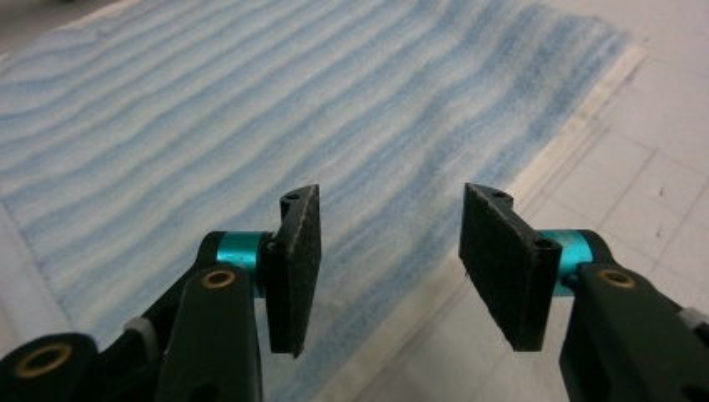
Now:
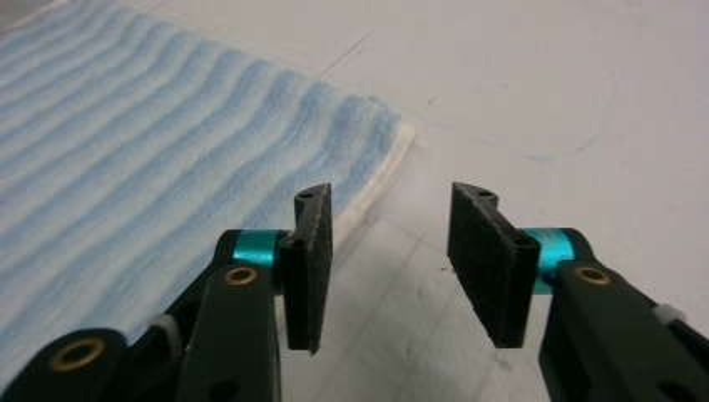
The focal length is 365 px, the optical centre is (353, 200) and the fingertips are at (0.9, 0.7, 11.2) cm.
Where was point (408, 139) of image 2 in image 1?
[633, 63]
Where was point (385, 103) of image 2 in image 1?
[611, 22]
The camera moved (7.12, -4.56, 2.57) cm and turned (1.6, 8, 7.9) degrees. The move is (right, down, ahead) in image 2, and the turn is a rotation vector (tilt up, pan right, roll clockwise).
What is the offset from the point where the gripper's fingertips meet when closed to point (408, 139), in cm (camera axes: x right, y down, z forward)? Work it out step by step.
Same point in image 1: (633, 63)
Lens distortion: small
Corrected for the turn = (633, 63) rotated by (-1.6, -8, -7.9) degrees = (539, 55)
Parallax in x = 539 - 408 = 131 px
Pixels from centre = 539 - 353 = 186 px
Depth = (focal length * move right - pixels from centre * move ahead) / parallax = (365 * 7.12 - 186 * 2.57) / 131 = (2598.8 - 478.02) / 131 = 2120.78 / 131 = 16.2 cm
Right of the camera = (x - centre x) * depth / focal length = (408 - 353) * 16.2 / 365 = 2.4 cm
Down from the camera = (y - centre y) * depth / focal length = (139 - 200) * 16.2 / 365 = -2.7 cm
Offset = (right, down, depth) - fingertips = (2.4, -2.7, 16.2) - (0.9, 0.7, 11.2) = (1.5, -3.4, 5.0) cm
Between the fingers? no
